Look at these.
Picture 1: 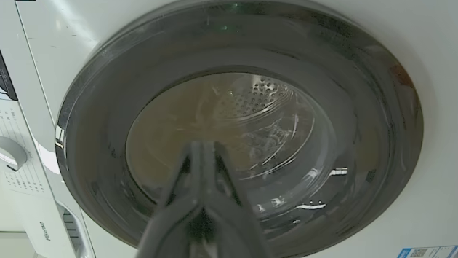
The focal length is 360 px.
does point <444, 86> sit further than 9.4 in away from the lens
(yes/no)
Yes.
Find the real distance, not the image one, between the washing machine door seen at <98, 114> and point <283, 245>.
15.3 in.
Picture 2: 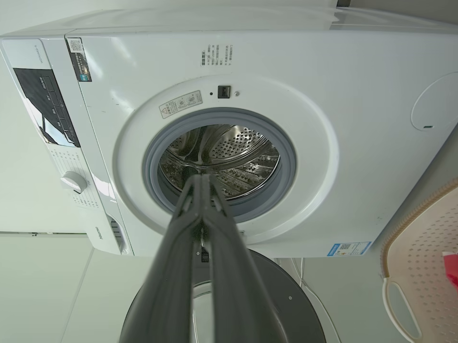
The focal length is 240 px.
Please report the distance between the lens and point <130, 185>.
20.8 in.
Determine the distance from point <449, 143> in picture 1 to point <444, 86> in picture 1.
4.2 in.
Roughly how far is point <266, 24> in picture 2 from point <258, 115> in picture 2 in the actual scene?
5.8 in.
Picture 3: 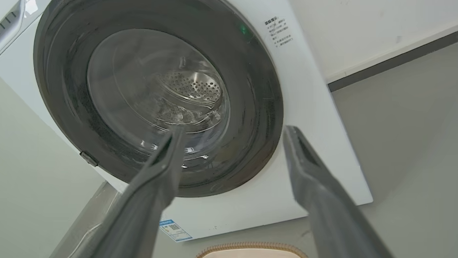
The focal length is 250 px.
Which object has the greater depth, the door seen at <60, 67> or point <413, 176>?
Point <413, 176>.
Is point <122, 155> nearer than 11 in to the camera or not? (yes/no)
No.
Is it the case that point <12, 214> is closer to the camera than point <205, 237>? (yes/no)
No.
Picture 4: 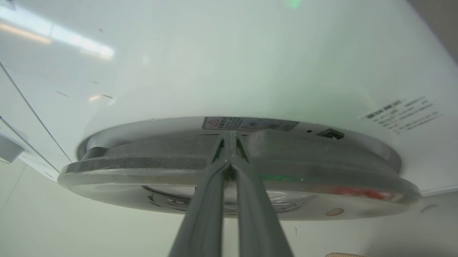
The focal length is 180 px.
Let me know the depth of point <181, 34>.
3.2 in.
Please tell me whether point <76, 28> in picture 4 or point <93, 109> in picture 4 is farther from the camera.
Point <93, 109> in picture 4.
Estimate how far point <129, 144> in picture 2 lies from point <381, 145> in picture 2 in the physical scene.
19.8 in.
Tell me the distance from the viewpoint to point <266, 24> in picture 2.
15.2 in.
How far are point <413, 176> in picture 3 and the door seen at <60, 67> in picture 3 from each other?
32.9 in.
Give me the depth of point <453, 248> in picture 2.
20.0 in.
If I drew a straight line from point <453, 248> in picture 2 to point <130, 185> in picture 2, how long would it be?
27.0 in.
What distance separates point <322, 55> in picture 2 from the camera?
14.9 in.
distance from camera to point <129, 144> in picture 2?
18.0 in.
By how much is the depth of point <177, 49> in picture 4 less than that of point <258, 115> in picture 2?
14.5 in.
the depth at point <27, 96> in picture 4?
4.8 in.
